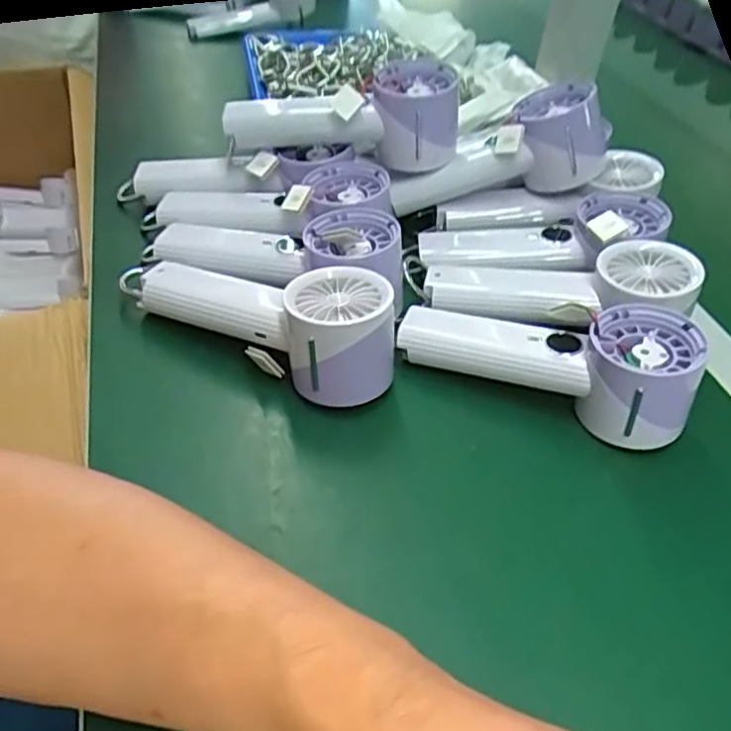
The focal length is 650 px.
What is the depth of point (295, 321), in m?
0.374
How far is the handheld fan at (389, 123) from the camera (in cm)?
48.1
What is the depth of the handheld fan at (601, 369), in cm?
39.4
